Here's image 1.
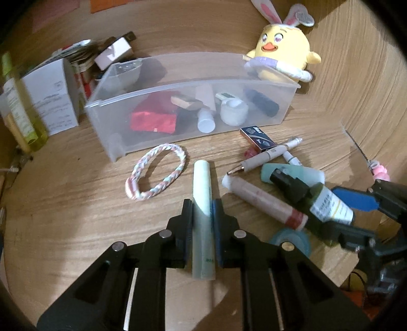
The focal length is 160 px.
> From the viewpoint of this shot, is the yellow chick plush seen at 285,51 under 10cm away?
Nope.
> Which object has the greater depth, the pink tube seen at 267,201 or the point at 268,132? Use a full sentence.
From the camera's viewpoint, the farther of the pink tube seen at 267,201 and the point at 268,132 is the point at 268,132.
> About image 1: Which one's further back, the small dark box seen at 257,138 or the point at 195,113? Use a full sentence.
Looking at the small dark box seen at 257,138 and the point at 195,113, the one further back is the small dark box seen at 257,138.
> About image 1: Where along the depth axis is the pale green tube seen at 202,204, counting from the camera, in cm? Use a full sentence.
The pale green tube seen at 202,204 is at a depth of 11.7cm.
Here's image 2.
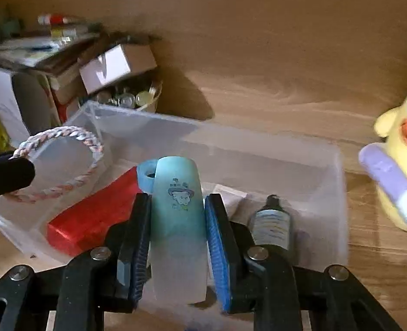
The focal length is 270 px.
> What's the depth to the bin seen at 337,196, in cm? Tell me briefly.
The bin seen at 337,196 sits 18.2cm from the camera.
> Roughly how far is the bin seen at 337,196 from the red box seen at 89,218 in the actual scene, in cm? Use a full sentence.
The actual distance between the bin seen at 337,196 and the red box seen at 89,218 is close to 20.2cm.
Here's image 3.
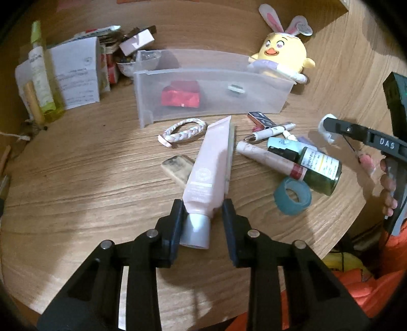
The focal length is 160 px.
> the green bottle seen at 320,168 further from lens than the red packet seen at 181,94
Nope.
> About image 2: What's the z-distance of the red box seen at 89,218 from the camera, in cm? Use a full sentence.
In camera coordinates, the red box seen at 89,218 has a depth of 21.8cm.
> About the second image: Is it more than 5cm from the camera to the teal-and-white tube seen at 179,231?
Yep.
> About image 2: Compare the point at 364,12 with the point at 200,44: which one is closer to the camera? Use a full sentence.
Between the point at 364,12 and the point at 200,44, the lens is nearest to the point at 364,12.
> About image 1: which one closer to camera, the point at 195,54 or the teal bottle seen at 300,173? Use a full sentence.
In the comparison between the point at 195,54 and the teal bottle seen at 300,173, the closer to the camera is the teal bottle seen at 300,173.
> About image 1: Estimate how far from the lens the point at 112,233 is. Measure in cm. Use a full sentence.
Looking through the camera, the point at 112,233 is about 11.2cm away.
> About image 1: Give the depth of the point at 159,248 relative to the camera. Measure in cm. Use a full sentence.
The z-distance from the camera to the point at 159,248 is 6.7cm.
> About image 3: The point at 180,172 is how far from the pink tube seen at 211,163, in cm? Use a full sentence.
The Euclidean distance from the pink tube seen at 211,163 to the point at 180,172 measures 3.0cm.
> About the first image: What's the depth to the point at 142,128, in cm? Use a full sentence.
The z-distance from the camera to the point at 142,128 is 14.9cm.
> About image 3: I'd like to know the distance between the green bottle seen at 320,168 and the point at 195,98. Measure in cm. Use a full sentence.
The distance of the green bottle seen at 320,168 from the point at 195,98 is about 17.1cm.
